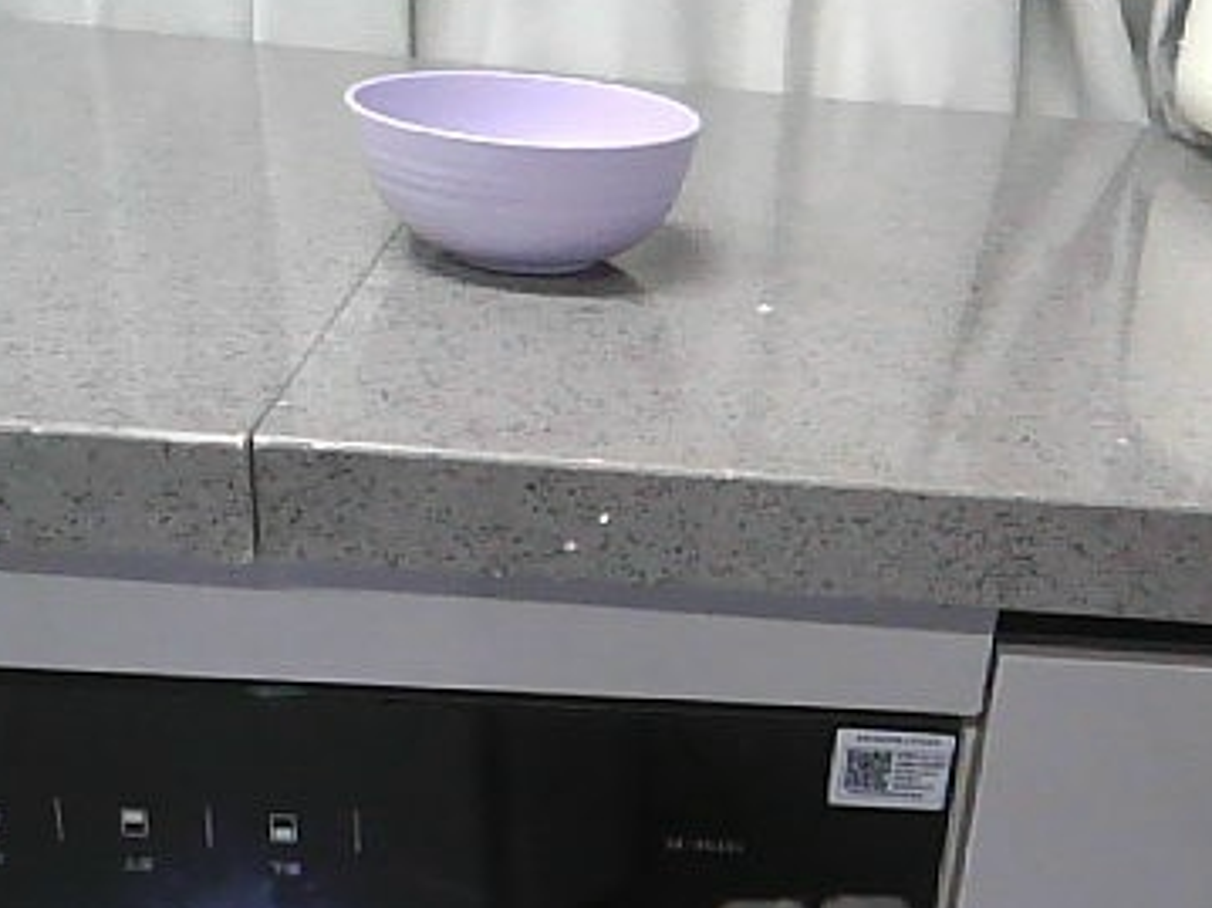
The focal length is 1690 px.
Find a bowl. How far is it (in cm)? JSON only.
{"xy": [524, 170], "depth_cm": 59.9}
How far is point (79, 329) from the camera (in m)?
0.551
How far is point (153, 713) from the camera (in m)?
0.537
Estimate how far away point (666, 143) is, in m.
0.626
